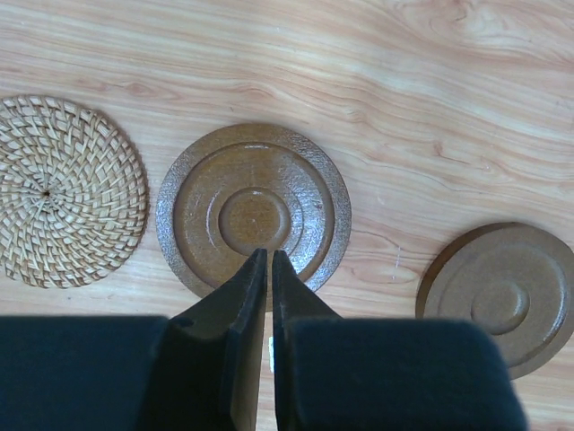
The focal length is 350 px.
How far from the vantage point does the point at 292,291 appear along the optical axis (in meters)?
0.097

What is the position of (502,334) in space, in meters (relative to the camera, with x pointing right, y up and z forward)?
(0.145, -0.081, 0.229)

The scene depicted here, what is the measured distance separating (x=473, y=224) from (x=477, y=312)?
5.7cm

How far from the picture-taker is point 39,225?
0.192m

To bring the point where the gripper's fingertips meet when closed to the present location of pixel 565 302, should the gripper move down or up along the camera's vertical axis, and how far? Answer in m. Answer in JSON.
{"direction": "down", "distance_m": 0.039}

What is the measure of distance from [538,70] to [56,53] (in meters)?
0.268

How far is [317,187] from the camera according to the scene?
0.641 ft

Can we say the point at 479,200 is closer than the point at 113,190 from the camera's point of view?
No

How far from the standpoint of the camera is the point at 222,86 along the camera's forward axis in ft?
0.622

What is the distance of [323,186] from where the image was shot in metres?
0.195

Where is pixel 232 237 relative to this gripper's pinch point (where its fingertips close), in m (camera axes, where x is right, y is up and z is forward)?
(-0.023, 0.006, 0.050)

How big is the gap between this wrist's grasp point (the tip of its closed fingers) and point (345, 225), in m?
0.068

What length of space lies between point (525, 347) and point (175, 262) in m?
0.236

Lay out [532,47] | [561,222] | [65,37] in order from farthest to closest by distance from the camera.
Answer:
[561,222], [532,47], [65,37]

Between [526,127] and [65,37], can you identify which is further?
[526,127]

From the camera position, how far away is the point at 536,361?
23.7 centimetres

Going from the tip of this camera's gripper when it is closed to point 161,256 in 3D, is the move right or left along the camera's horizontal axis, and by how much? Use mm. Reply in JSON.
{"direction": "left", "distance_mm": 67}

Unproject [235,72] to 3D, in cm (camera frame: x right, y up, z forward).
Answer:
(-2.7, 7.6, 18.9)

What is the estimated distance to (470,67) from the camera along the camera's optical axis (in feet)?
0.652

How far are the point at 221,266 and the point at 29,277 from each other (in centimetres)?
11.2

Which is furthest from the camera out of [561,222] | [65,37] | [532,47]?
[561,222]

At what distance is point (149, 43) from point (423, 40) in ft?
0.491

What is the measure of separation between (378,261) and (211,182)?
4.48 inches

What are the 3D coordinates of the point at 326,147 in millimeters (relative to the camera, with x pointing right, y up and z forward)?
(24, 38, 201)

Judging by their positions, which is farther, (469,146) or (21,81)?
(469,146)

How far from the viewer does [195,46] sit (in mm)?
184

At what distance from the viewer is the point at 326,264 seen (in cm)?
20.6
